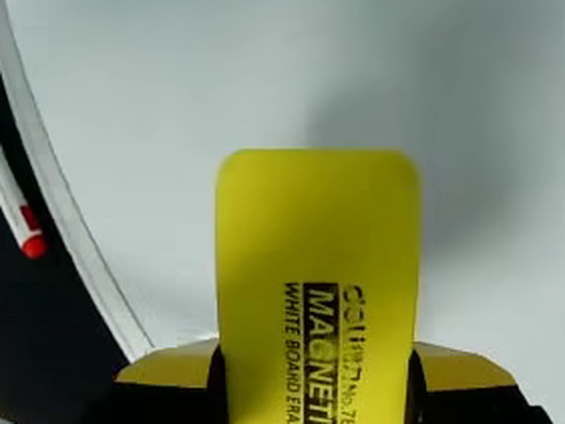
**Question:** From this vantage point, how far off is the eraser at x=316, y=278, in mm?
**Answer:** The eraser at x=316, y=278 sits about 90 mm away.

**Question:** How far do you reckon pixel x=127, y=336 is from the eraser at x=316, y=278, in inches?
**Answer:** Close to 5.9 in.

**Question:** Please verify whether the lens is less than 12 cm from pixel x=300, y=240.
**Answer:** yes

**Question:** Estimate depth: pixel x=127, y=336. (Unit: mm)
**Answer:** Estimated at 201 mm.

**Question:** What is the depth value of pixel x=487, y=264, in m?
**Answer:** Approximately 0.175 m.

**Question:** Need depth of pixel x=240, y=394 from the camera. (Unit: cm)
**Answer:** I'd estimate 9.2 cm.

